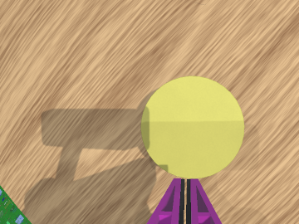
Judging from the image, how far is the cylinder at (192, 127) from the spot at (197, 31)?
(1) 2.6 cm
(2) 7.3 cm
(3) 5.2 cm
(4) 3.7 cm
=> 2
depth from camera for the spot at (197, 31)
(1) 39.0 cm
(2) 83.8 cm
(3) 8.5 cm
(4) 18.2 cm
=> 4
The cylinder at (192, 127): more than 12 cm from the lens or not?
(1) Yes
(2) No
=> 1
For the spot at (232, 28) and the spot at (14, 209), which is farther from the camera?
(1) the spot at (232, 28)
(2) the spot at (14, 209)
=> 2
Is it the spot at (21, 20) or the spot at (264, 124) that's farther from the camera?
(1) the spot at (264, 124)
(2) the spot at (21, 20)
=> 2
